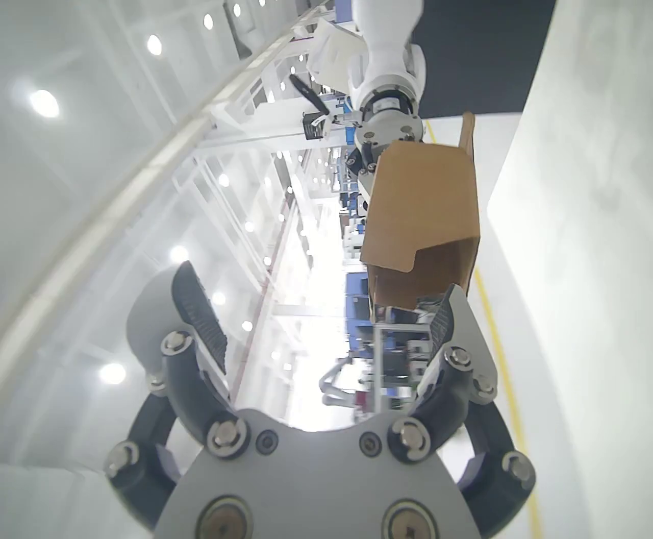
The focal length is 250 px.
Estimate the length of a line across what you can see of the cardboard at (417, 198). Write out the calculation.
True size ≈ 14.0 cm
Edge pixels: (414, 142), (423, 296)
Size in the image = √((423 - 414)² + (296 - 142)²) = 154 px
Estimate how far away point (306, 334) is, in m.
7.48
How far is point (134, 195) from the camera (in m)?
4.62
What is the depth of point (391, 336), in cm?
373.0
